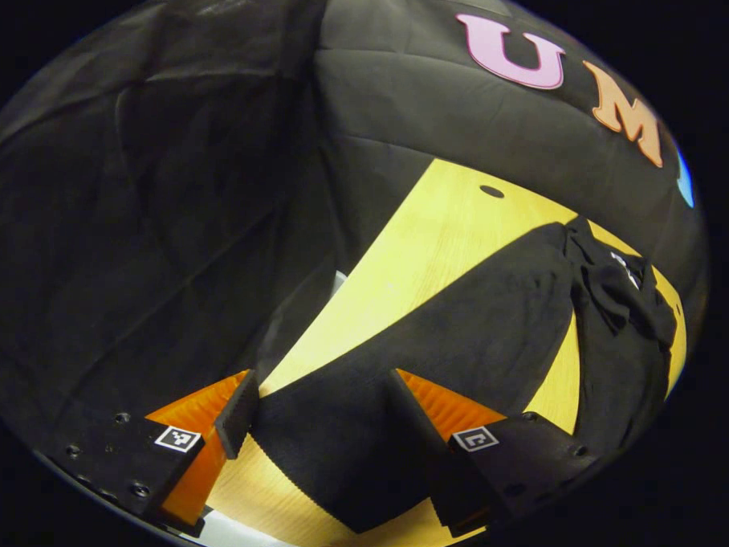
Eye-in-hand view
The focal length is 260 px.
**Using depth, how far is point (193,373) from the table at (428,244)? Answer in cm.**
53.3 cm

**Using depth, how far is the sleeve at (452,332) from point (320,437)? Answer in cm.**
11.5 cm

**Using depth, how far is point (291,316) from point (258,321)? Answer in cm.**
15.9 cm

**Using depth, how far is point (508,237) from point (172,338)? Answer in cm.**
56.9 cm

